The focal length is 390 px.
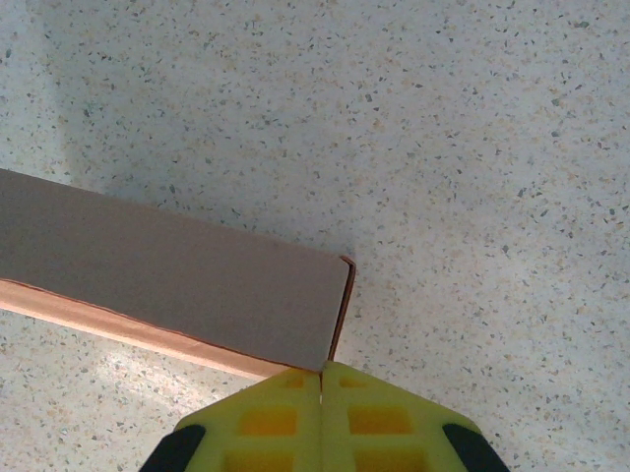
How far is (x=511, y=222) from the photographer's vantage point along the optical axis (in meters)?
0.208

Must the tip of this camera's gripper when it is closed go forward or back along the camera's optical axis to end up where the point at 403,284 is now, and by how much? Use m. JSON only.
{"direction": "forward", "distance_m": 0.119}

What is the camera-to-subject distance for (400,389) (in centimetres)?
7.5

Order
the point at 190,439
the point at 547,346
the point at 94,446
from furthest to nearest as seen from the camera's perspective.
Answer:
the point at 94,446 → the point at 547,346 → the point at 190,439

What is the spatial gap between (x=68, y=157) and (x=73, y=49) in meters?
0.066

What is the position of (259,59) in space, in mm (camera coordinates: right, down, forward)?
(-33, -105, 222)

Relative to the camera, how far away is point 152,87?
8.95 inches

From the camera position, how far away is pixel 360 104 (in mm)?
217

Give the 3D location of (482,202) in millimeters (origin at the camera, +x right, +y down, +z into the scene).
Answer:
(91, -21, 209)

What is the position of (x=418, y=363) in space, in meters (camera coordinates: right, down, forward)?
(0.056, 0.068, 0.210)

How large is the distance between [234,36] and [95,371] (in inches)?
8.40

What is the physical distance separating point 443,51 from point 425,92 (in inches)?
0.99

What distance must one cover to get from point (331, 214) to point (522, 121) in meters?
0.116

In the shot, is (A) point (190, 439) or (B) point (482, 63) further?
(B) point (482, 63)

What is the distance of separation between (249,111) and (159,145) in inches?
2.23

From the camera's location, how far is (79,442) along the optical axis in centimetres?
22.6

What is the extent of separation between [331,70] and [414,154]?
2.67 inches

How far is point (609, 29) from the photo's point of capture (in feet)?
0.676

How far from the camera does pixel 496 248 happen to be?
208 mm

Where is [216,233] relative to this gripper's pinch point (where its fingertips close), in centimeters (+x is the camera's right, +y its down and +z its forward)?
(-3.0, -3.6, 1.8)

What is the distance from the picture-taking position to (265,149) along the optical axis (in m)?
0.220

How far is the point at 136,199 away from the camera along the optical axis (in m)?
0.226

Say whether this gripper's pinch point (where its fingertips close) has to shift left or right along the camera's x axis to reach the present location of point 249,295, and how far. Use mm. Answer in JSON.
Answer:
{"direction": "left", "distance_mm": 18}

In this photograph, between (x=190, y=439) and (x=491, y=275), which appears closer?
(x=190, y=439)

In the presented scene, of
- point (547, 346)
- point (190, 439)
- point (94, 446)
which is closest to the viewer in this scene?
point (190, 439)

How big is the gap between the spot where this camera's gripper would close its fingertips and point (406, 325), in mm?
128
